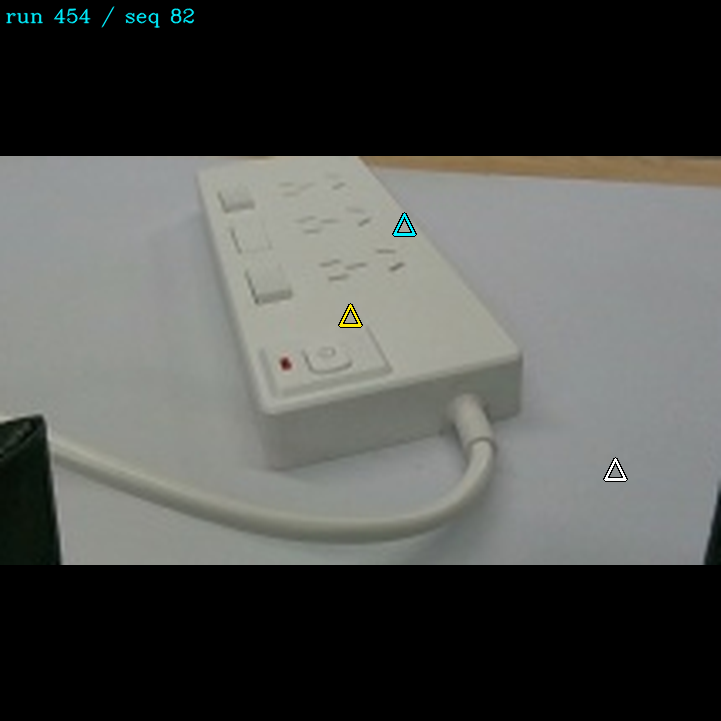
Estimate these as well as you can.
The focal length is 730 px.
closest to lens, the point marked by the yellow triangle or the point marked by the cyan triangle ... the point marked by the yellow triangle
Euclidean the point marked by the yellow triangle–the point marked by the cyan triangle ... 7.4 cm
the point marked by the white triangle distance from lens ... 22.6 cm
